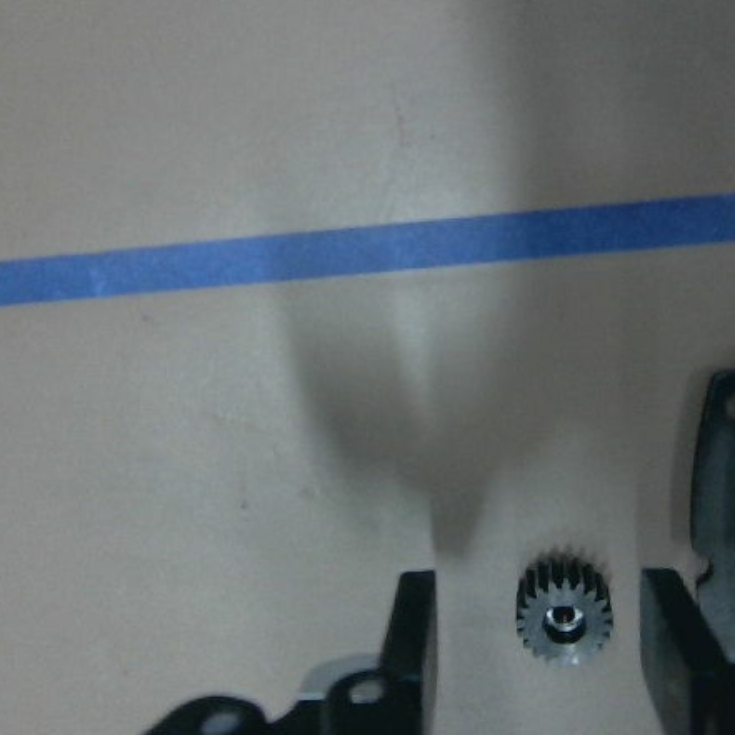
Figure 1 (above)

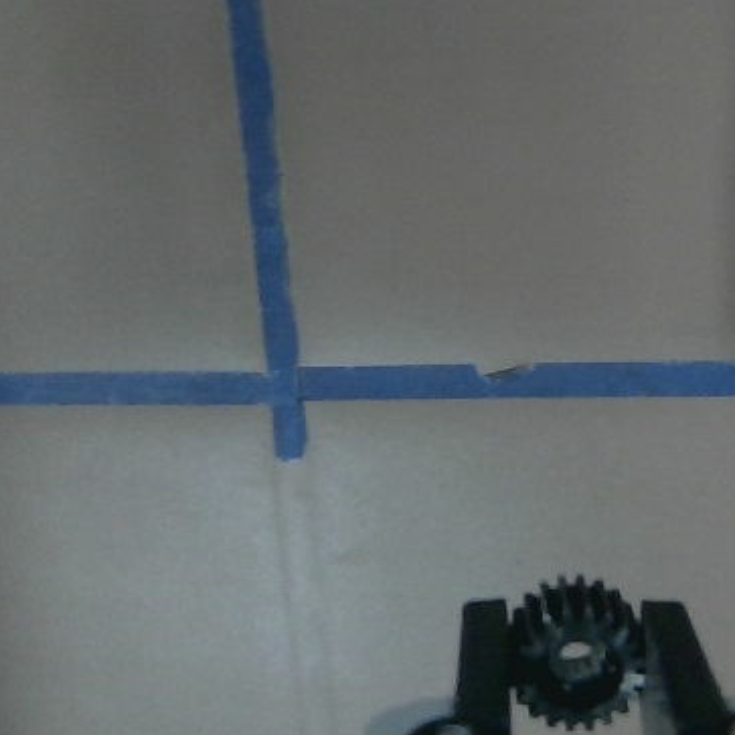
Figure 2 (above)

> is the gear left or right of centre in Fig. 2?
right
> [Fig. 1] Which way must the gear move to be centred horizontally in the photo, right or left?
left
